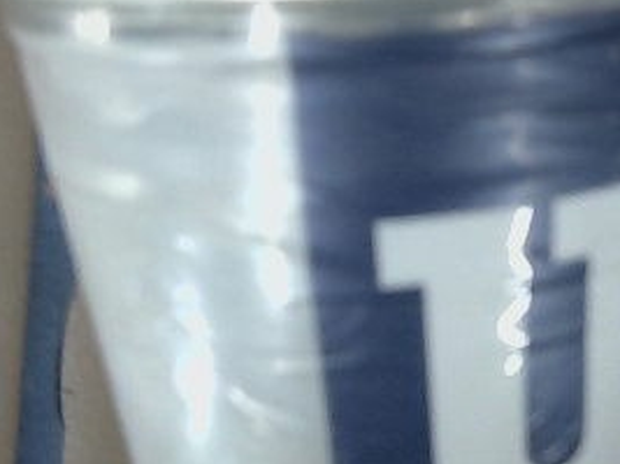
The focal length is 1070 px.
<question>Tell me how far into the scene point (154,87) sits, measured from the camera. Round it. Reply in plain English.</question>
<answer>5 in, roughly.</answer>
<question>Tell me the distance between point (154,87) and point (518,54). Round it. Reply in plain English.</question>
<answer>I get 2 in.</answer>
<question>What's the camera's distance to point (305,49)? Round it. Reply in plain English.</question>
<answer>Depth: 5 in.</answer>
<question>Work out how far point (498,52) is from the camera's viewpoint. Round it. Reply in plain English.</question>
<answer>Roughly 6 in.</answer>
<question>is point (579,319) closer than 2 in to the camera</question>
<answer>No.</answer>
<question>Point (518,54) — depth? Round it. Reply in plain English.</question>
<answer>About 6 in from the camera.</answer>
